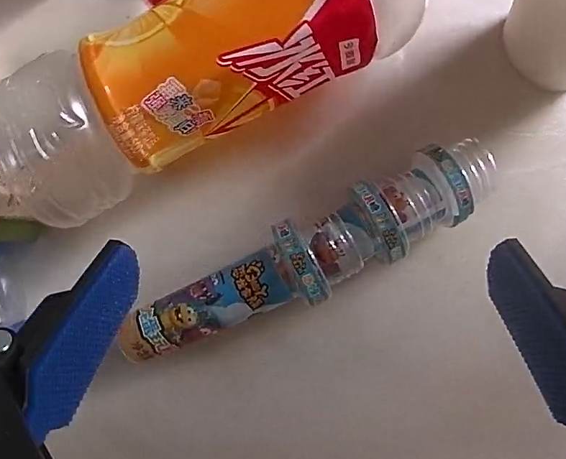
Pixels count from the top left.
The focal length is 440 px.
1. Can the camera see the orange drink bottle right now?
yes
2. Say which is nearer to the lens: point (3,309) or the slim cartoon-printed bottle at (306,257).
the slim cartoon-printed bottle at (306,257)
